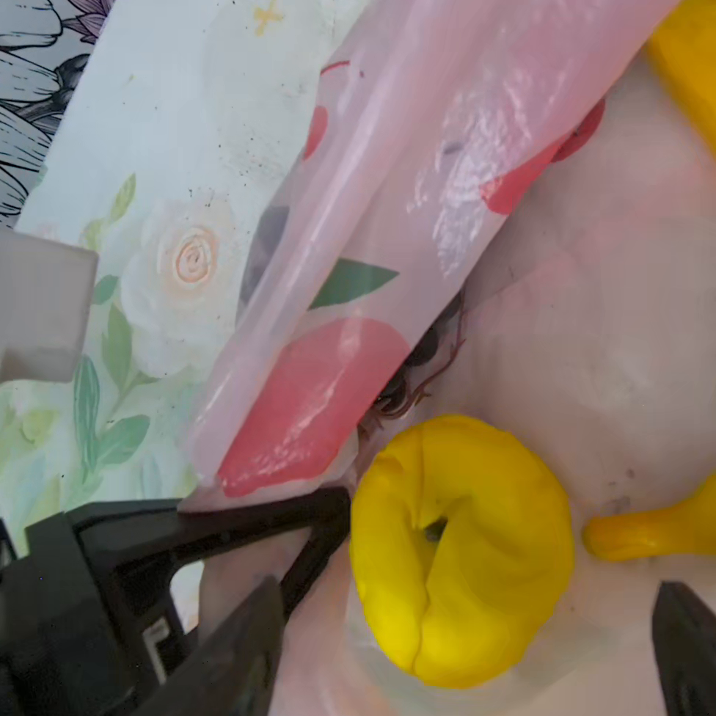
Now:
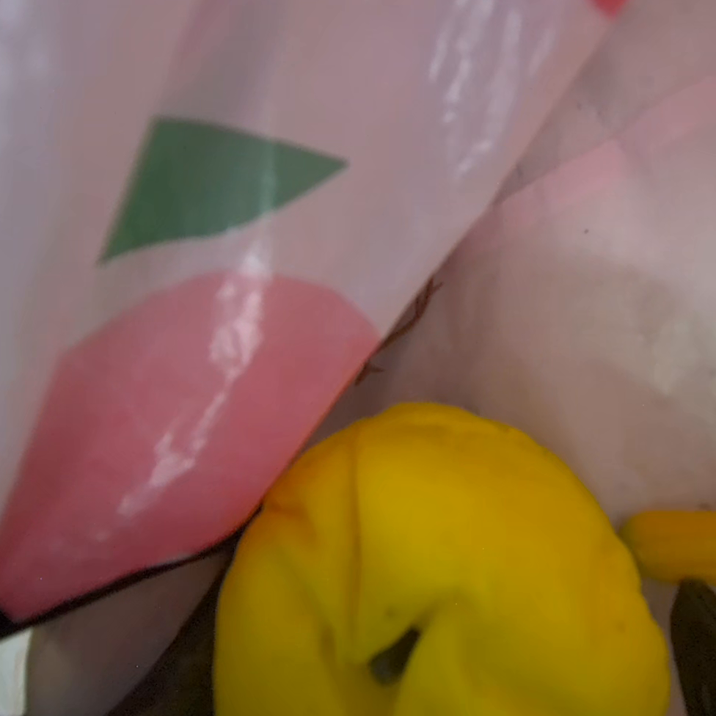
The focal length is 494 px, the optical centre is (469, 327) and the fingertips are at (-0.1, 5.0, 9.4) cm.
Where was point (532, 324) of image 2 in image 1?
[522, 366]
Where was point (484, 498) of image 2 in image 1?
[485, 453]
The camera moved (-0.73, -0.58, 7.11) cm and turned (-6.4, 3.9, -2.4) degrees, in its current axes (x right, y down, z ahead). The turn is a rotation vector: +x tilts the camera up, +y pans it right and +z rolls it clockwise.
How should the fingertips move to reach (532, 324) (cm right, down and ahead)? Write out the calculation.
Same point in image 1: (522, 366)
Lens distortion: small
Corrected for the turn = (522, 366) rotated by (6.4, -3.9, 2.4) degrees = (488, 312)
Parallax in x = 488 - 532 = -44 px
Pixels from centre = 488 - 469 = 19 px
Depth = (focal length · move right - pixels from centre · move ahead) / parallax = (494 · (-0.73) - 19 · 7.11) / (-44) = (-360.62 - 135.09) / (-44) = -495.71 / (-44) = 11.3 cm
Right of the camera = (x - centre x) · depth / focal length = (532 - 469) · 11.3 / 494 = 1.4 cm
Down from the camera = (y - centre y) · depth / focal length = (324 - 327) · 11.3 / 494 = -0.1 cm
From the fingertips = (right, down, depth) - fingertips = (1.4, -0.1, 11.3) - (-0.1, 5.0, 9.4) = (1.5, -5.1, 1.9) cm
If I closed now, would that point be between the fingertips? no
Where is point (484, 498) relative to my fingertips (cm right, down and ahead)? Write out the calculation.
Same point in image 1: (485, 453)
Lens distortion: small
Corrected for the turn = (485, 453) rotated by (6.4, -3.9, 2.4) degrees = (447, 396)
Parallax in y = 396 - 498 = -102 px
Pixels from centre = 396 - 327 = 69 px
Depth = (focal length · move down - pixels from centre · move ahead) / parallax = (494 · (-0.58) - 69 · 7.11) / (-102) = (-286.52 - 490.59) / (-102) = -777.11 / (-102) = 7.6 cm
Right of the camera = (x - centre x) · depth / focal length = (484 - 469) · 7.6 / 494 = 0.2 cm
Down from the camera = (y - centre y) · depth / focal length = (498 - 327) · 7.6 / 494 = 2.6 cm
From the fingertips = (right, down, depth) - fingertips = (0.2, 2.6, 7.6) - (-0.1, 5.0, 9.4) = (0.3, -2.4, -1.8) cm
If I closed now, would that point be between the fingertips? no
